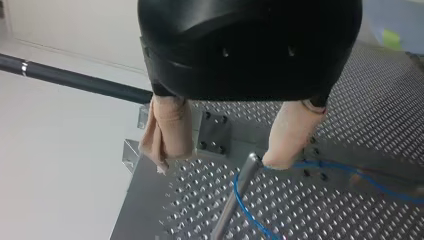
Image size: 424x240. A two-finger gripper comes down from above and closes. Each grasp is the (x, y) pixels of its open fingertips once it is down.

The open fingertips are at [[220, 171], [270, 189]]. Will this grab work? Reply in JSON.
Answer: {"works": true}

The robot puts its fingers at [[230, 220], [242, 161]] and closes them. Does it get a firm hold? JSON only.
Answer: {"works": true}

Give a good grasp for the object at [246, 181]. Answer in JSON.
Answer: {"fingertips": [[227, 175], [256, 193]]}

